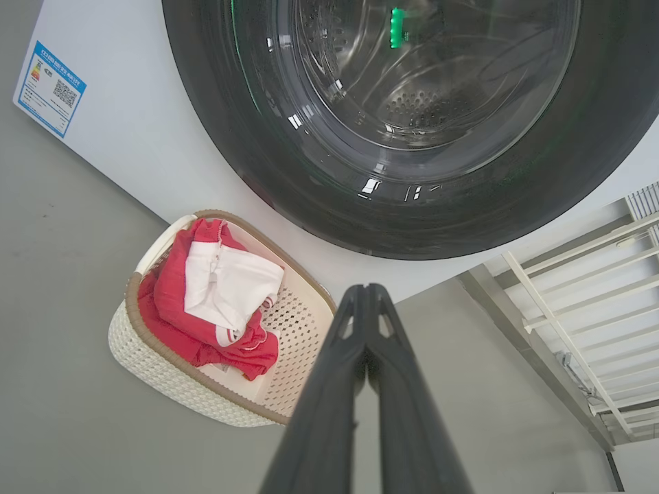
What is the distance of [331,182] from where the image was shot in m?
0.467

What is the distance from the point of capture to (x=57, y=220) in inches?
18.34

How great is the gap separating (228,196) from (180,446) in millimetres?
367

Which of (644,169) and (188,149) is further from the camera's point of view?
(188,149)

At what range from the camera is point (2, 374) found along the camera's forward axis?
0.361m

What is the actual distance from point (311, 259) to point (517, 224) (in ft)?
1.040

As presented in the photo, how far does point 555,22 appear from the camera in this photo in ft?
1.027

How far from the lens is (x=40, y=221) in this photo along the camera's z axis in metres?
0.450

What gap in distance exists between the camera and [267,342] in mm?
576

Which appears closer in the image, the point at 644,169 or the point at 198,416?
the point at 644,169

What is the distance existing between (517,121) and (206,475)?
62.4 cm

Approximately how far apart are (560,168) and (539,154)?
2.9 cm

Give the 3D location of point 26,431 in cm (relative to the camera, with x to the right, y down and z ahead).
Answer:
(-31.9, 19.5, 35.5)

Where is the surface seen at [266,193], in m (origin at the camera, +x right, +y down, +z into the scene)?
(-0.089, -0.077, 0.491)

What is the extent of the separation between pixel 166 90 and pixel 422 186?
14.90 inches

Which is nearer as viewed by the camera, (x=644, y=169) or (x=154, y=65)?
(x=644, y=169)

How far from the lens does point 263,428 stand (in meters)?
0.553

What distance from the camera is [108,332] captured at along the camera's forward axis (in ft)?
1.480

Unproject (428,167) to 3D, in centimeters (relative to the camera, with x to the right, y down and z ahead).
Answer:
(13.5, -11.0, 44.8)

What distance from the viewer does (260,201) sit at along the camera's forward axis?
0.533 meters

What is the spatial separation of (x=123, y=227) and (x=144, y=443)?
0.306 m
